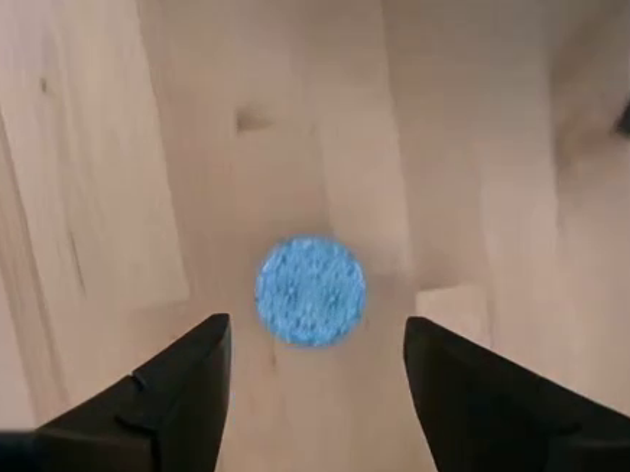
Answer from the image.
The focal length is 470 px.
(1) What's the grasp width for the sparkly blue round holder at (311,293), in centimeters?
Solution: around 5.9 centimeters
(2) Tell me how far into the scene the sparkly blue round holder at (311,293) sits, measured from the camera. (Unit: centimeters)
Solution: around 25.7 centimeters
